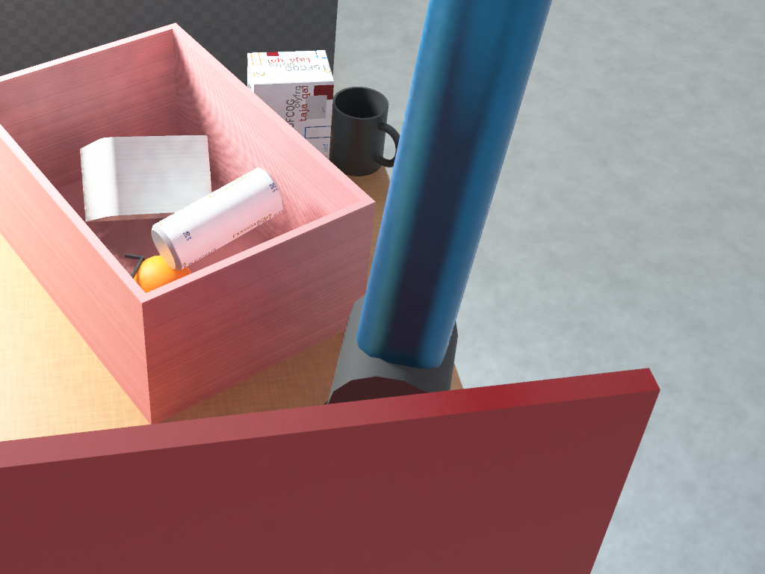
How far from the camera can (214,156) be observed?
4.549 ft

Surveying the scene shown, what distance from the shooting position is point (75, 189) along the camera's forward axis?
138.0 centimetres

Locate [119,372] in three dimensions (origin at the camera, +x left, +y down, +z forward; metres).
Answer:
(0.260, 0.085, 1.155)

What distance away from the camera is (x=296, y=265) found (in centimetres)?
113.1

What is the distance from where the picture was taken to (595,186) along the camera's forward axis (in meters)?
2.93

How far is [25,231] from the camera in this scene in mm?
1232

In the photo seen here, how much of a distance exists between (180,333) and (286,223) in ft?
0.86

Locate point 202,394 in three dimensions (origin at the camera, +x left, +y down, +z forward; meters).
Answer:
(0.180, 0.108, 1.161)

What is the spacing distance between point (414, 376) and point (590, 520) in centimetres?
19.8

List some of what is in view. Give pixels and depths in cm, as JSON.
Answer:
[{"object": "can", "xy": [217, 218], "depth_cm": 117.6}, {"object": "mug", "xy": [360, 134], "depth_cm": 140.4}]

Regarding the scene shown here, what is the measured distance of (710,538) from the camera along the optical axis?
2184 millimetres

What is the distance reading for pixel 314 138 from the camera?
137.1 cm

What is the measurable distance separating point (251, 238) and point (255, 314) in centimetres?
22.6

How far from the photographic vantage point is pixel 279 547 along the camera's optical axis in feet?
2.67

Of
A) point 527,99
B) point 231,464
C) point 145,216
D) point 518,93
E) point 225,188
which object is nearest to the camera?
point 231,464

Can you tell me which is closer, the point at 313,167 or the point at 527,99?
the point at 313,167

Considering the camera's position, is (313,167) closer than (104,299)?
No

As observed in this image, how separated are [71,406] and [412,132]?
50.1 centimetres
